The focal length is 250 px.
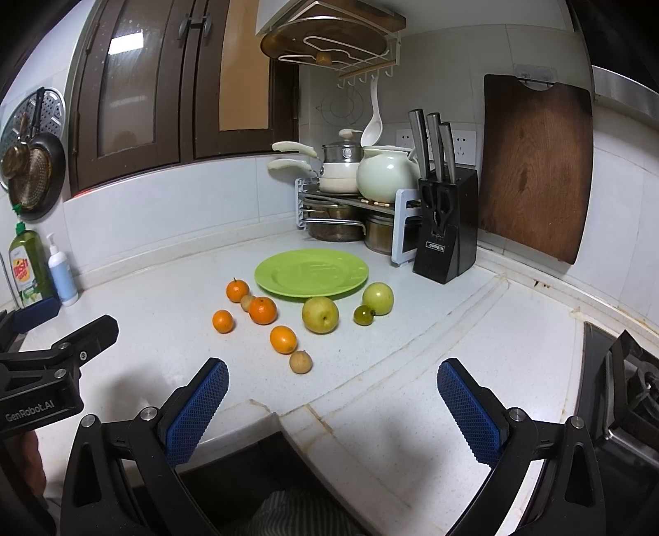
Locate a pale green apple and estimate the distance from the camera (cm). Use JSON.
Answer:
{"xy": [377, 298], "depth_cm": 36.7}

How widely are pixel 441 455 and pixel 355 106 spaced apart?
0.831m

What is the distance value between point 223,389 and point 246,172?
698 mm

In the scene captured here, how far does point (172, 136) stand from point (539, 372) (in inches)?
37.68

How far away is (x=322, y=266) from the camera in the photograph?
540 millimetres

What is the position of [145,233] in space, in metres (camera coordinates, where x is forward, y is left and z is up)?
(0.534, 0.503, 0.133)

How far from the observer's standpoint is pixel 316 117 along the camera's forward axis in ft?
2.268

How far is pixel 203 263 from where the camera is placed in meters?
0.570

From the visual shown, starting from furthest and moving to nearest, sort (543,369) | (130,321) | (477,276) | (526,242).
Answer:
1. (477,276)
2. (526,242)
3. (130,321)
4. (543,369)

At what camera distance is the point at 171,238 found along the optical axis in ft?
1.933

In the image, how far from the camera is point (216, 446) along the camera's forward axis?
0.192 meters

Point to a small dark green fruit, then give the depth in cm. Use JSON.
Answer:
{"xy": [363, 315], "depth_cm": 35.1}

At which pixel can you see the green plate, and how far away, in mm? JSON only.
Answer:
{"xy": [311, 273], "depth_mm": 512}

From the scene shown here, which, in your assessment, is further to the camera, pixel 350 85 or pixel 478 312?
pixel 350 85

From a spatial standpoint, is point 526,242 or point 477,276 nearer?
point 526,242

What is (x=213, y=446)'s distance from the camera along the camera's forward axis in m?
0.190

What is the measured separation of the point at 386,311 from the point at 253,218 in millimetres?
533

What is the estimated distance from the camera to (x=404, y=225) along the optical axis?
0.502 meters

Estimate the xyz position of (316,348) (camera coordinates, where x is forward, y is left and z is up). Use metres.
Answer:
(0.318, 0.022, -0.084)

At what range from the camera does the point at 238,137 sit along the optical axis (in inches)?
25.61

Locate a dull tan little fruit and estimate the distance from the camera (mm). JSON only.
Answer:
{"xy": [247, 302], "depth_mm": 378}

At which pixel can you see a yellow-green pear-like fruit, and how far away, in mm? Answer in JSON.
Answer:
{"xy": [320, 315], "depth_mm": 324}
